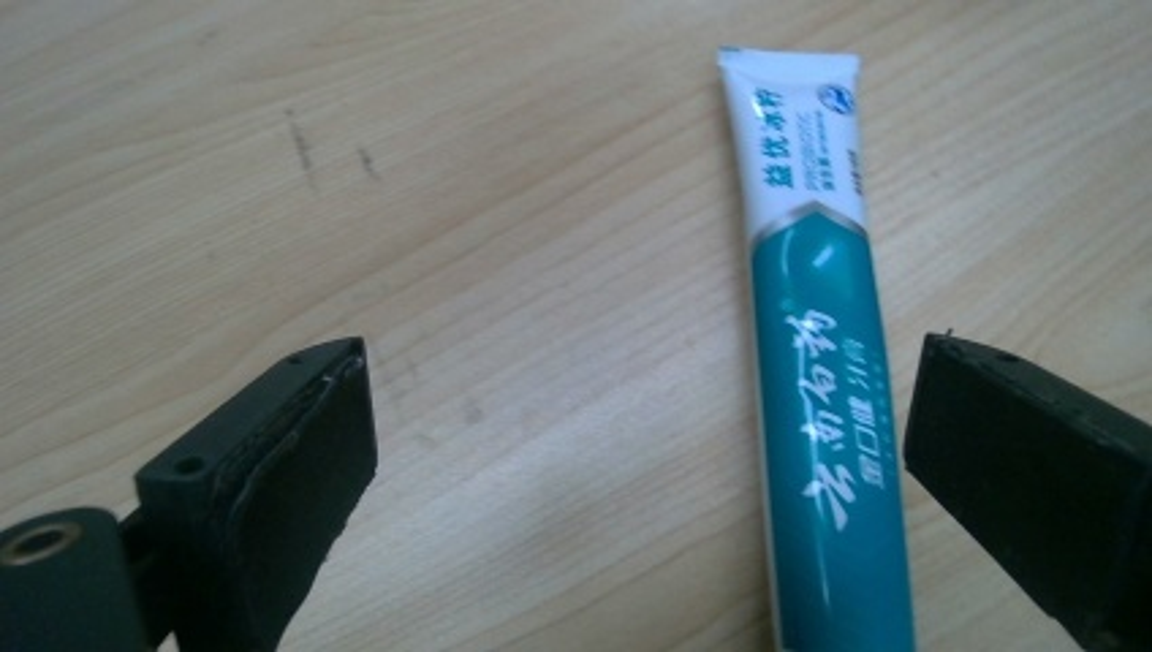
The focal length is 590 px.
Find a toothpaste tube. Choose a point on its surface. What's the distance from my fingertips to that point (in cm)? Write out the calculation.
Where the fingertips would meet: pixel (629, 359), depth ≈ 11.2 cm
Toothpaste tube: pixel (838, 552), depth ≈ 13.2 cm
Ahead = object depth - fingertip depth = 13.2 - 11.2 = 2.0 cm
Right of the fingertips ≈ 4.9 cm
Down from the fingertips ≈ 4.5 cm
Total distance = √(ahead² + right² + down²) = √(2.0² + 4.9² + 4.5²) = 6.9 cm
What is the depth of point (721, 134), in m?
0.20
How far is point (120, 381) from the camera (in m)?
0.19
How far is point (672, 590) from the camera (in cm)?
15.5
